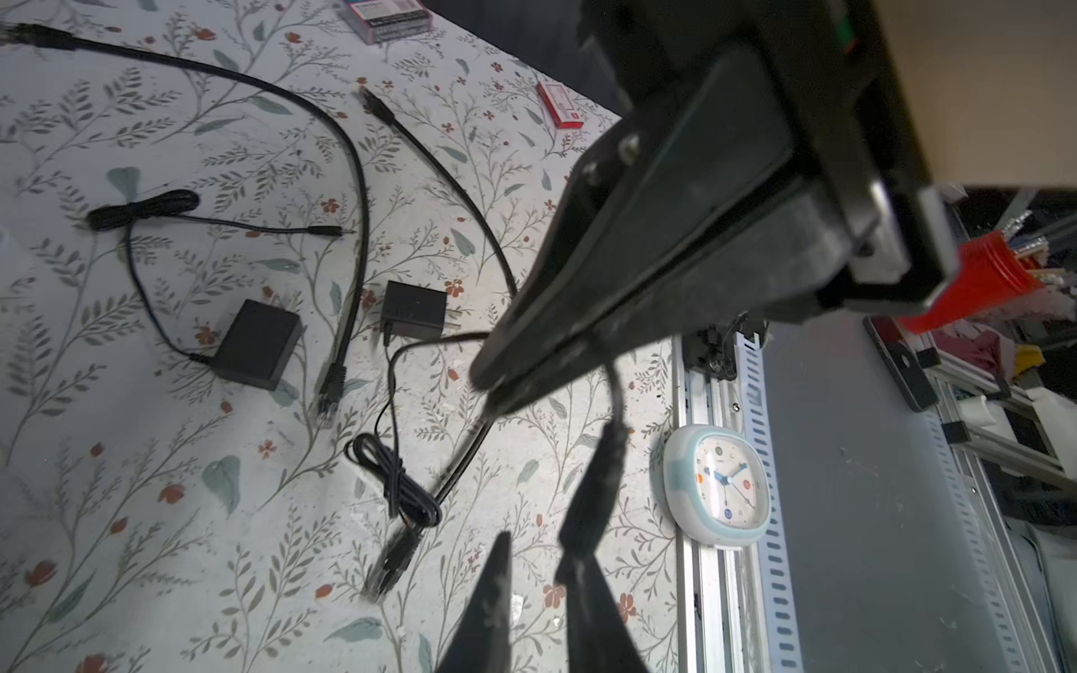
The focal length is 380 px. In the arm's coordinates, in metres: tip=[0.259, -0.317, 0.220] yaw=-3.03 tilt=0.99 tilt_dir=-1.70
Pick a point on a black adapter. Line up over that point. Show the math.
Black adapter: pixel (256, 349)
Where the gripper would land: (437, 551)
Gap right in the picture ~ -0.133 m
Gap up in the picture ~ 0.112 m
Picture right, in the arm's axes = (cos(yaw), sin(yaw)) = (cos(-3.03), sin(-3.03)) = (-0.994, -0.111)
Picture up, in the arm's axes = (-sin(yaw), cos(yaw)) = (0.111, -0.994)
Move = gap right * picture right + gap up * picture up = -0.133 * (-0.994, -0.111) + 0.112 * (0.111, -0.994) = (0.145, -0.097) m
Target = tip + move = (0.259, -0.317) + (0.145, -0.097) = (0.404, -0.414) m
Distance to move = sqrt(0.145**2 + (-0.097)**2) = 0.174 m
Lined up already (within 0.02 m)? 0.174 >= 0.02, so no
